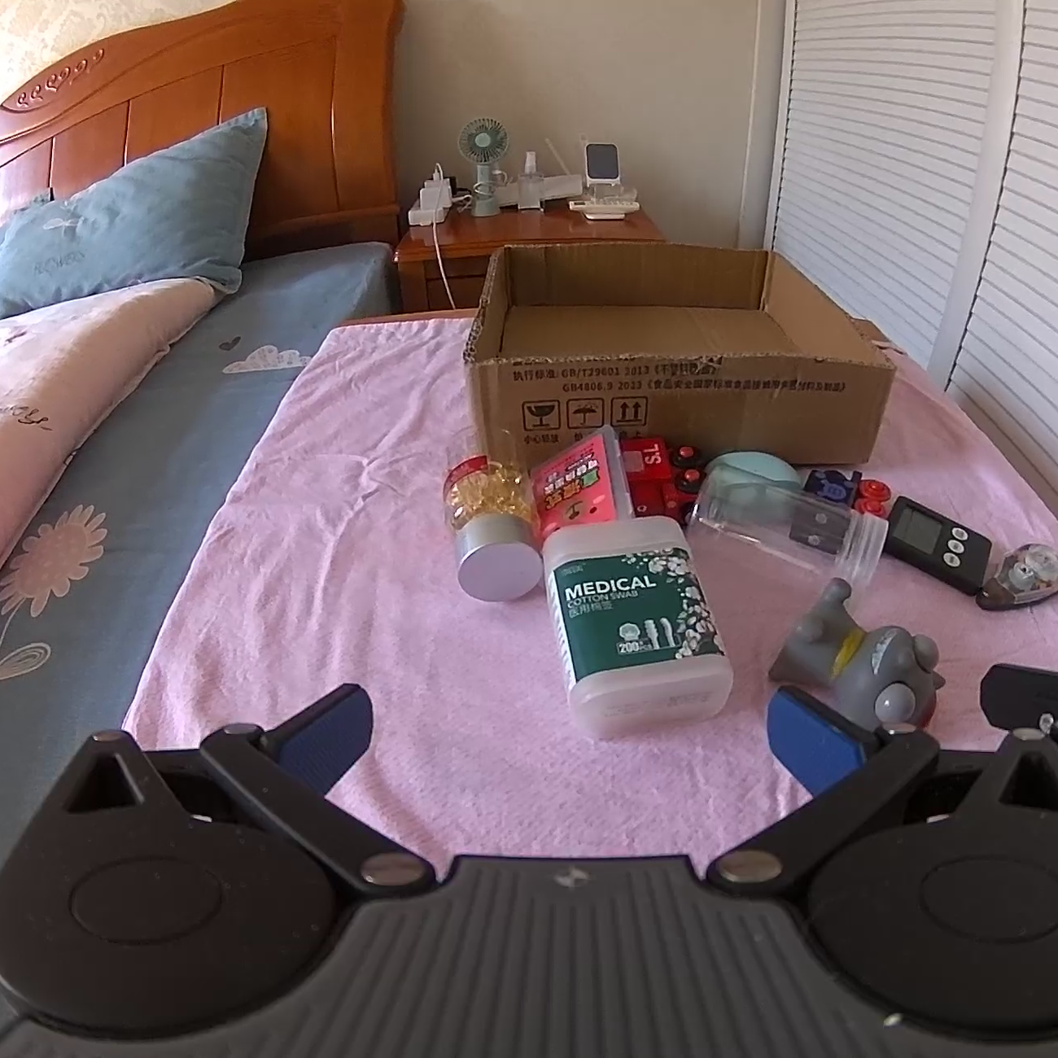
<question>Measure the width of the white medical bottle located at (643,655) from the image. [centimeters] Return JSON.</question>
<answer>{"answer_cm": 6.0}</answer>
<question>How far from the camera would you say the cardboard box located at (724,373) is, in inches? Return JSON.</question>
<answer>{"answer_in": 12.5}</answer>
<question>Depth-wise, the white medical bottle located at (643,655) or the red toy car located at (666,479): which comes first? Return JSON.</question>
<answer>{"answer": "white medical bottle"}</answer>
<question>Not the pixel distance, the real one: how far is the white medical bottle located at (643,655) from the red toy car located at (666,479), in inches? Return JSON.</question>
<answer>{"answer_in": 5.0}</answer>
